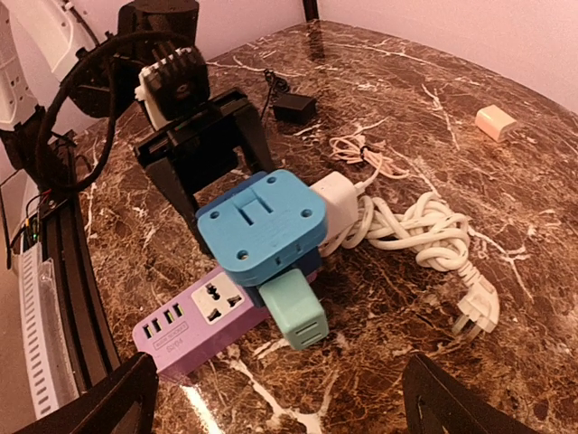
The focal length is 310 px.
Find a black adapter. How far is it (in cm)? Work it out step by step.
Position in the image: (292, 108)
Opposite edges: (272, 106), (315, 111)
Apparent size = √((315 − 272)² + (111 − 106)²) = 43 px
True size ≈ 5.9 cm
Distance from the camera = focal length × true size ÷ apparent size = 310 × 5.9 ÷ 43 = 42.5 cm
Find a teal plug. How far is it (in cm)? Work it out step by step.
Position in the image: (295, 309)
Opposite edges: (276, 321), (316, 297)
Apparent size = √((316 − 276)² + (321 − 297)²) = 47 px
True size ≈ 2.5 cm
Distance from the camera = focal length × true size ÷ apparent size = 310 × 2.5 ÷ 47 = 16.5 cm
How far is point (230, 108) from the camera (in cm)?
22.4
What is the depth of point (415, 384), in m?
0.084
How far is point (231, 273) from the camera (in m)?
0.152
